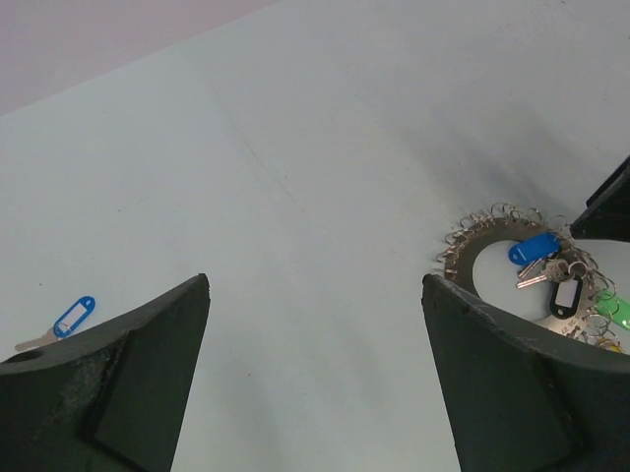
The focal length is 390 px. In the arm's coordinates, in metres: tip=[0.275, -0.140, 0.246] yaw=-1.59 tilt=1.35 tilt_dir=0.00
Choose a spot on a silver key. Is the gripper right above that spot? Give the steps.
Silver key: pixel (556, 270)
Spot straight below the gripper: (337, 371)
Gap right in the picture ≈ 0.221 m
Gap up in the picture ≈ 0.089 m
Picture right, in the arm's axes = (cos(yaw), sin(yaw)) = (cos(-1.59), sin(-1.59)) = (-0.019, -1.000)
Picture up, in the arm's axes = (-sin(yaw), cos(yaw)) = (1.000, -0.019)
Move = gap right × picture right + gap up × picture up = 0.221 × (-0.019, -1.000) + 0.089 × (1.000, -0.019) = (0.085, -0.223) m
Target = tip + move = (0.275, -0.140) + (0.085, -0.223) = (0.360, -0.363) m
Distance to move = √(0.085² + (-0.223)²) = 0.239 m
Lined up (within 0.02 m)? 0.239 ≥ 0.02, so no
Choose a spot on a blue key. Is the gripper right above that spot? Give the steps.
Blue key: pixel (543, 245)
Spot straight below the gripper: (337, 371)
Gap right in the picture ≈ 0.214 m
Gap up in the picture ≈ 0.116 m
Picture right, in the arm's axes = (cos(yaw), sin(yaw)) = (cos(-1.59), sin(-1.59)) = (-0.019, -1.000)
Picture up, in the arm's axes = (-sin(yaw), cos(yaw)) = (1.000, -0.019)
Move = gap right × picture right + gap up × picture up = 0.214 × (-0.019, -1.000) + 0.116 × (1.000, -0.019) = (0.112, -0.216) m
Target = tip + move = (0.275, -0.140) + (0.112, -0.216) = (0.387, -0.356) m
Distance to move = √(0.112² + (-0.216)²) = 0.243 m
Lined up (within 0.02 m)? 0.243 ≥ 0.02, so no
